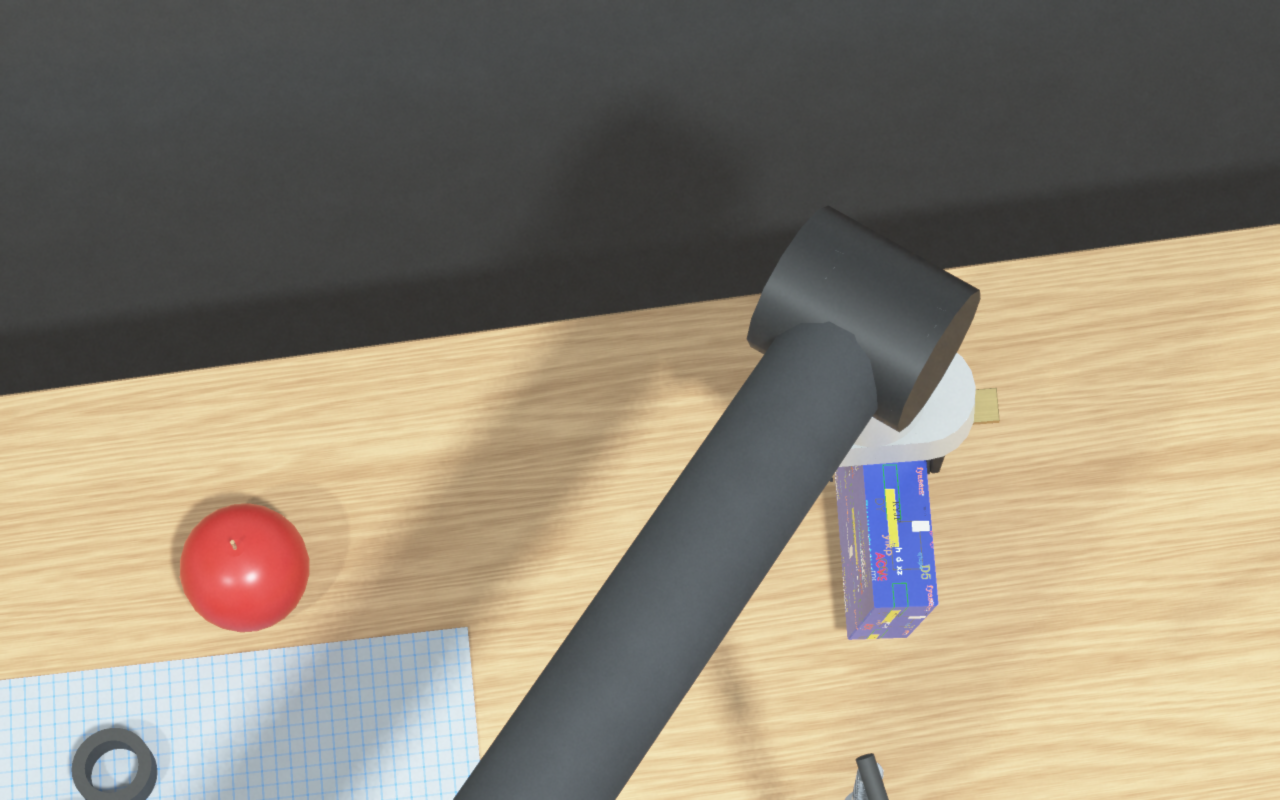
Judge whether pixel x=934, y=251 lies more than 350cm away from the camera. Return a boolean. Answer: false
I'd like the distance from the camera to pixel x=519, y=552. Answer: 163cm
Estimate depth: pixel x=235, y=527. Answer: 156cm
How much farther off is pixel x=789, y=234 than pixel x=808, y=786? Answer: 55cm
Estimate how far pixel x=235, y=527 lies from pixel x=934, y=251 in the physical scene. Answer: 81cm
